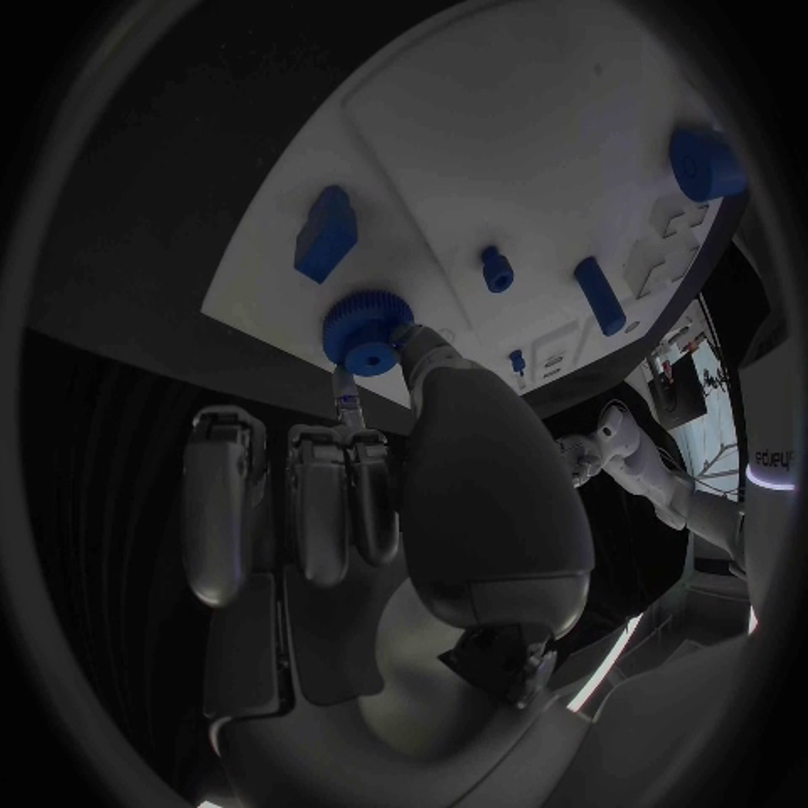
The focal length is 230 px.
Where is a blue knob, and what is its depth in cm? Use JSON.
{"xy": [497, 273], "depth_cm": 8.8}
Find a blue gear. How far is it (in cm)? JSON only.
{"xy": [357, 335], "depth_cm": 12.5}
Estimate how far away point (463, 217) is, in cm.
7.8
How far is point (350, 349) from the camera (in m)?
0.126
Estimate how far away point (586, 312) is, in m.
0.168
